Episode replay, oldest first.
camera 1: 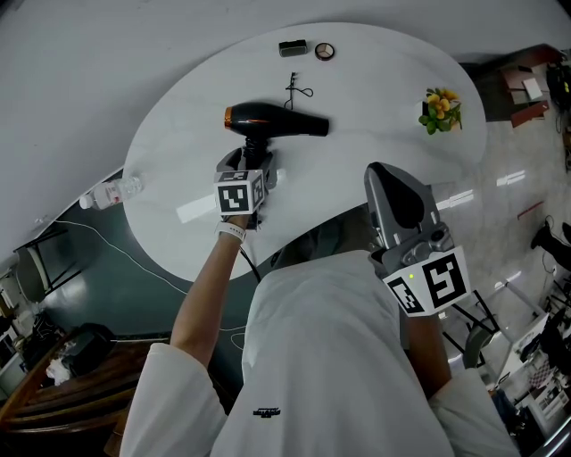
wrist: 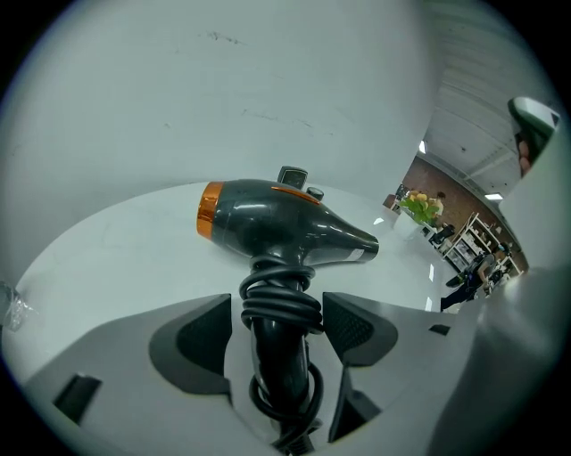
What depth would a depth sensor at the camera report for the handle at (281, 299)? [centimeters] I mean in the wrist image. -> The depth is 9.2 centimeters.
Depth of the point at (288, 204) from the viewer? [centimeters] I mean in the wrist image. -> It's roughly 12.0 centimeters from the lens.
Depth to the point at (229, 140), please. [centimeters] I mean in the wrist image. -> Its depth is about 25.3 centimeters.
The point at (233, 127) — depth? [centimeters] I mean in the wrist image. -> I'd say 23.9 centimeters.
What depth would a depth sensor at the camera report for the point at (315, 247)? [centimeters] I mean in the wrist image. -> 13.2 centimeters from the camera.
